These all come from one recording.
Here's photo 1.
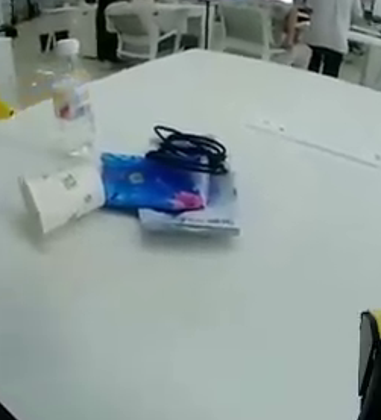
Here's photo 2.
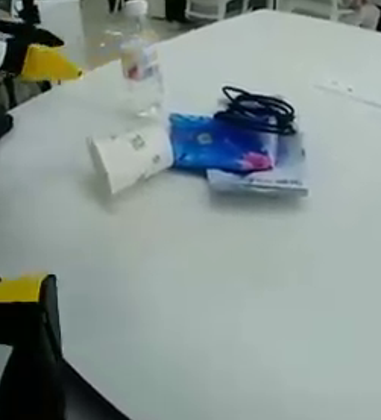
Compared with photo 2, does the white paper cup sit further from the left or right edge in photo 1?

right

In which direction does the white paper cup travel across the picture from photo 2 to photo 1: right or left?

left

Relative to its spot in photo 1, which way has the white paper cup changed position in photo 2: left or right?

right

